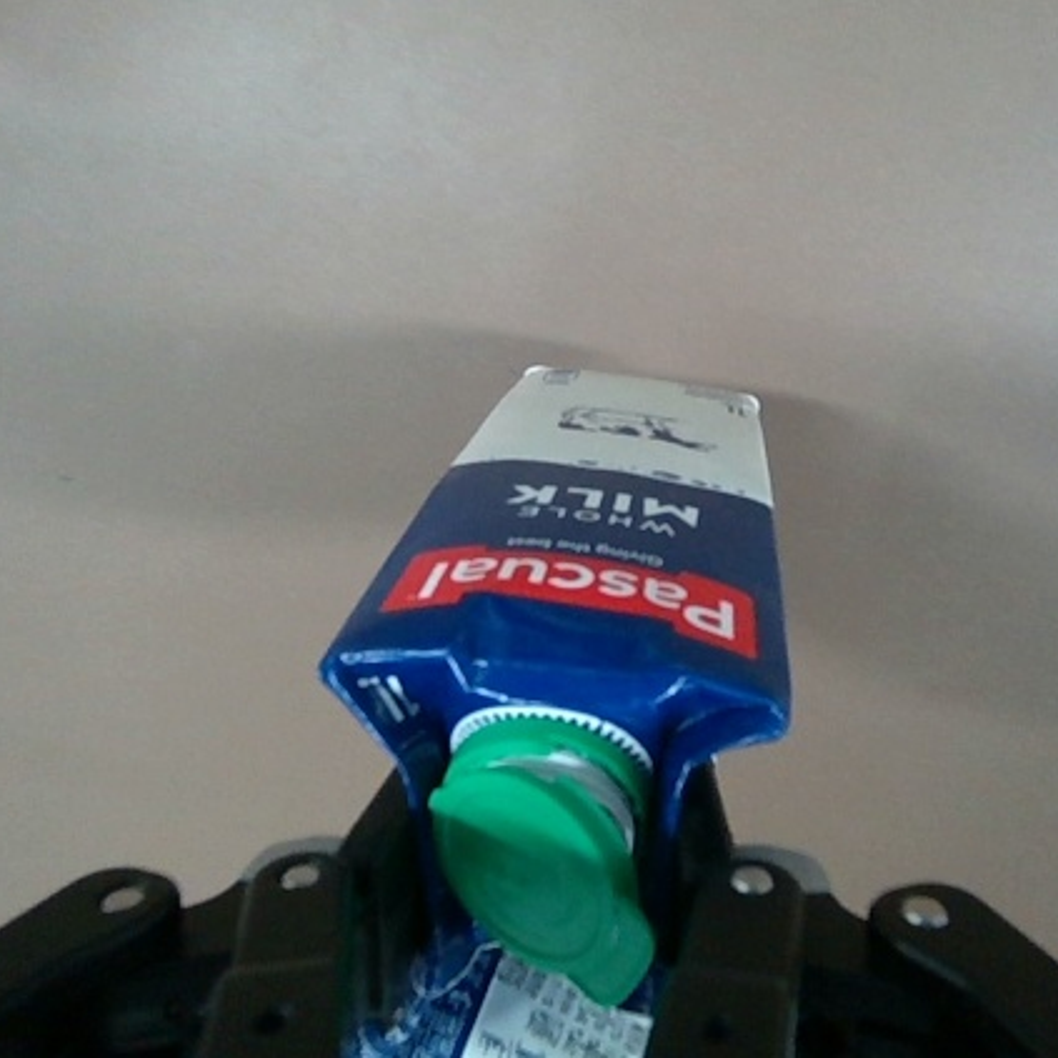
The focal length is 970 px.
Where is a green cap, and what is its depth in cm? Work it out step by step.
Position in the image: (539, 806)
Endpoints: (535, 715), (546, 970)
Size in the image = √((546 - 535)² + (970 - 715)²) = 255 px
Physical size ≈ 3.2 cm
Depth = focal length · physical size / size in the image = 970 · 3.2 / 255 = 12.2 cm
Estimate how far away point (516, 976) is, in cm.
13.1
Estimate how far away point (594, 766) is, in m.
0.125
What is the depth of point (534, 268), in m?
0.388
